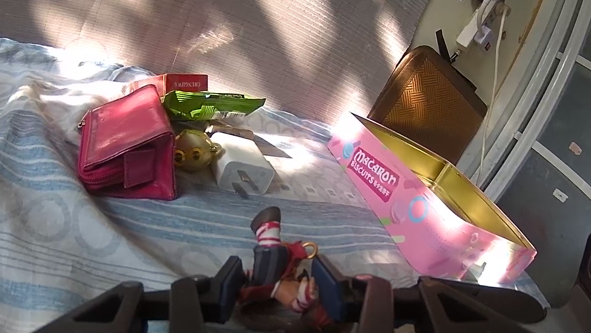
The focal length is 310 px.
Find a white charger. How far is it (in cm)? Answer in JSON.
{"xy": [240, 166], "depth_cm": 25.4}
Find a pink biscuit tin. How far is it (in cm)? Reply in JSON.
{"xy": [449, 231], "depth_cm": 27.1}
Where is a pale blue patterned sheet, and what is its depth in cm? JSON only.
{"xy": [32, 246], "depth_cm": 11.8}
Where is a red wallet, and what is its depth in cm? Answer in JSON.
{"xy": [126, 151], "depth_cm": 17.3}
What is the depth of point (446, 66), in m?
0.521
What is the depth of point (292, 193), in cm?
30.8
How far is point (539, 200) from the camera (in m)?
0.549
